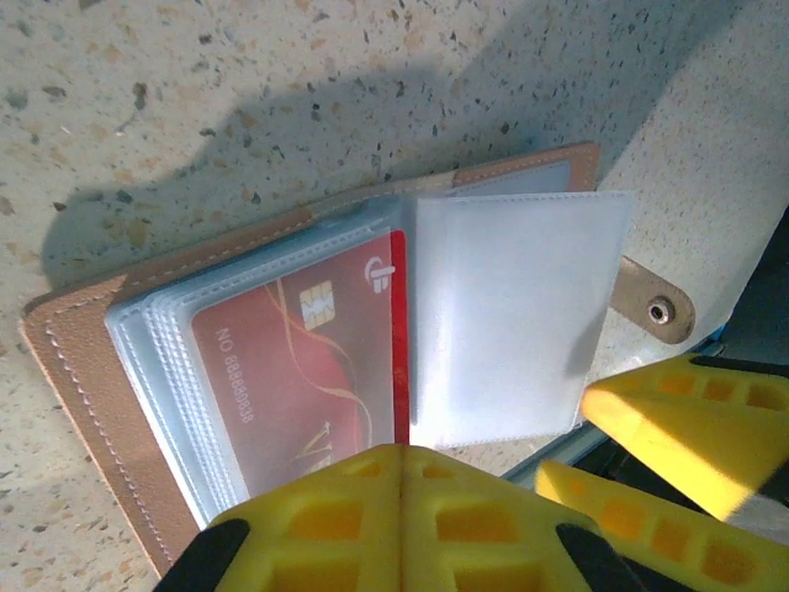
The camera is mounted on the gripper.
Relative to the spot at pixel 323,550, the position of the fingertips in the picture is higher.
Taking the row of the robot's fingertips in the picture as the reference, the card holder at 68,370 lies above it.
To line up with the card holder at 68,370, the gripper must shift left.
